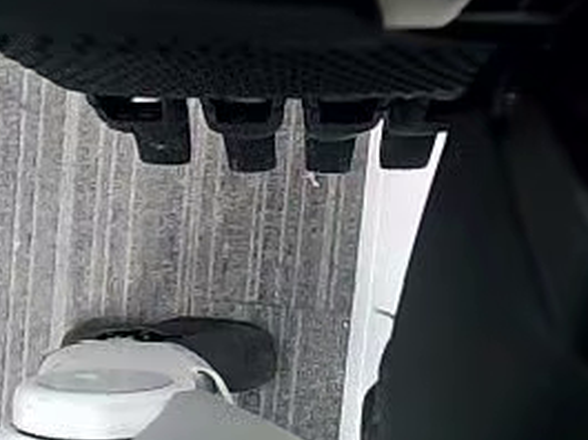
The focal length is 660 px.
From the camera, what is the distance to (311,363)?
2.011ft

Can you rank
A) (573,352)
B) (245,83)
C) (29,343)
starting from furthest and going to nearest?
(29,343), (245,83), (573,352)

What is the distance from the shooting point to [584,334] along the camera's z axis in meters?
0.050

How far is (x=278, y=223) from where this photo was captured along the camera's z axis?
61.4cm

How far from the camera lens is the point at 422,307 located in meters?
0.072

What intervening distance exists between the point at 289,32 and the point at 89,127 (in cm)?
59.1

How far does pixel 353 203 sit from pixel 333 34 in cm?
56.7

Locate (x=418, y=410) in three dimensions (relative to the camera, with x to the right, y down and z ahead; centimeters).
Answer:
(1.4, 2.1, 7.1)

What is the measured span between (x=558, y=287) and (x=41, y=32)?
47mm

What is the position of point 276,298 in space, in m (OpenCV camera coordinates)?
(-0.016, 0.074, 0.612)

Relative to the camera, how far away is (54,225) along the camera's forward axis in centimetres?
60.6

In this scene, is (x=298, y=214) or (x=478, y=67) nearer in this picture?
(x=478, y=67)

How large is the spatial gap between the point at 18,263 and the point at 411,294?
23.34 inches

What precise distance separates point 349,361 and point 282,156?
0.655 feet

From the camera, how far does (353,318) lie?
1.994 feet

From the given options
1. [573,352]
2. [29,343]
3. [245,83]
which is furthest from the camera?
[29,343]

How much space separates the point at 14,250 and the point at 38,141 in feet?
0.335

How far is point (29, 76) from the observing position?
60.9 centimetres

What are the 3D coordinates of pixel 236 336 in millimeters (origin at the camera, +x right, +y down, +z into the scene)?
(-51, 104, 580)

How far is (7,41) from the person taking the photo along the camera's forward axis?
0.063 m

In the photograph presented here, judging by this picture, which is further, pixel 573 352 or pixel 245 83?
pixel 245 83

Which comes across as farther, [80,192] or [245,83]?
[80,192]

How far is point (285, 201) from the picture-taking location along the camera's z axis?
2.017ft
